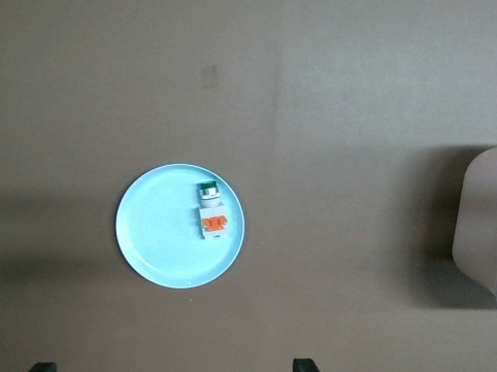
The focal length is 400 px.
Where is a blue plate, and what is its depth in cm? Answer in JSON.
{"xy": [163, 244], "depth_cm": 59.2}
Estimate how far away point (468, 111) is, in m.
0.567
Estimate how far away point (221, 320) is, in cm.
62.5
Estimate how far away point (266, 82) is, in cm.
55.2
